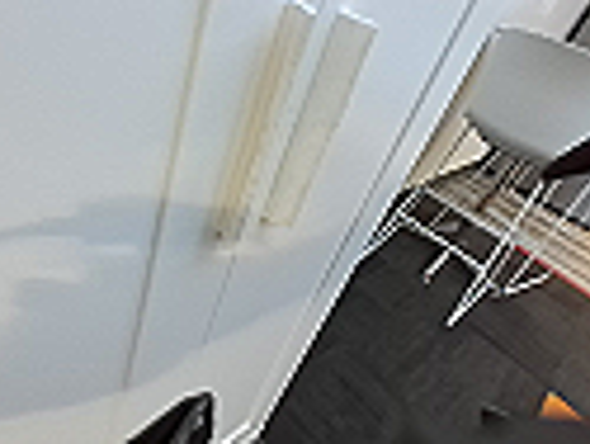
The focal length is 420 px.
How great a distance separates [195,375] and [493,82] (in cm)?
150.6

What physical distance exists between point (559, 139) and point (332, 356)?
1092mm

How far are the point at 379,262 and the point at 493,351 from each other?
59.5cm

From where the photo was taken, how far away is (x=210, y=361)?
0.60 metres

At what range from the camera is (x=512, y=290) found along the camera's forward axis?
220.3 centimetres

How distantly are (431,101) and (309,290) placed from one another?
0.35 m

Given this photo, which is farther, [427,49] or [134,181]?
[427,49]

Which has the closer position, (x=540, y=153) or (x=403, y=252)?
(x=540, y=153)

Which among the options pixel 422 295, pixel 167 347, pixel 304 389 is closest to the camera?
pixel 167 347

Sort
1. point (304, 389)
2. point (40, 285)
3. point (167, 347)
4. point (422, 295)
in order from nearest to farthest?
point (40, 285), point (167, 347), point (304, 389), point (422, 295)

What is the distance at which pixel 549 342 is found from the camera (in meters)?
1.95

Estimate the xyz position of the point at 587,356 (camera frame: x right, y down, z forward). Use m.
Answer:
(1.290, 0.598, 1.947)

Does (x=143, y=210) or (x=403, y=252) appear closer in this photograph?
(x=143, y=210)

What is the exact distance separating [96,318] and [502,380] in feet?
5.55

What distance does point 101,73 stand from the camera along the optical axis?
0.799 feet

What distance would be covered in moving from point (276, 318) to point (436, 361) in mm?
1144

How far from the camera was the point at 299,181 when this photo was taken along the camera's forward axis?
414 mm

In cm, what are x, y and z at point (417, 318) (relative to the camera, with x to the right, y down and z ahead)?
(50.8, 40.5, 179.4)

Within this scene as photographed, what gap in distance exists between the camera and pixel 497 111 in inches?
63.94

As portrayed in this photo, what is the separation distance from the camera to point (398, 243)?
2239 millimetres

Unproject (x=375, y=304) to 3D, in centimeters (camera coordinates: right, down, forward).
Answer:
(33.1, 34.5, 178.0)

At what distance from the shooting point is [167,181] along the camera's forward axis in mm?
331

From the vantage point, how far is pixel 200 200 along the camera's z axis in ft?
1.23
